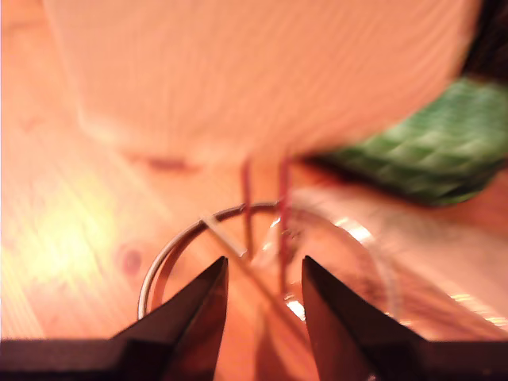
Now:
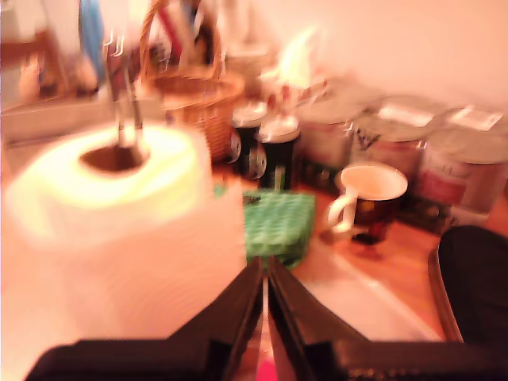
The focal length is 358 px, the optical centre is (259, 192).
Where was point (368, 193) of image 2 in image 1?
out of view
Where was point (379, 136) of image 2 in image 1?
out of view
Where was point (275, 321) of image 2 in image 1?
on the gripper
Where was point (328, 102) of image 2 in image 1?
out of view
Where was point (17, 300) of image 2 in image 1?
[44, 151]
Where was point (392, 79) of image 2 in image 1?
out of view
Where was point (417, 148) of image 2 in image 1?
out of view
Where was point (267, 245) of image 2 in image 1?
[434, 155]
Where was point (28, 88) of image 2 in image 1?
out of view
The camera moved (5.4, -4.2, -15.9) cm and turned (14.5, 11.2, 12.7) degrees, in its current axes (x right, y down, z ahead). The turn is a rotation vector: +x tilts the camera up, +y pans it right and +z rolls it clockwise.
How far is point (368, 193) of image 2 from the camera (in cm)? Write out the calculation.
In image 1: out of view, so can't triangulate
Estimated depth ≈ 48.0 cm
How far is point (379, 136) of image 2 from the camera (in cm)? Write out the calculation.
In image 1: out of view, so can't triangulate
Estimated depth ≈ 48.5 cm
